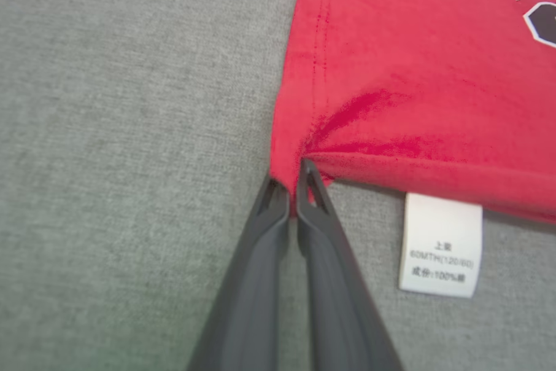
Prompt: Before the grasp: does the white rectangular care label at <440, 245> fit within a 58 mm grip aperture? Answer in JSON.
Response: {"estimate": true}

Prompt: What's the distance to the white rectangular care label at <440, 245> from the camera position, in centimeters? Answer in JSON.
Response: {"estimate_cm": 9.9}

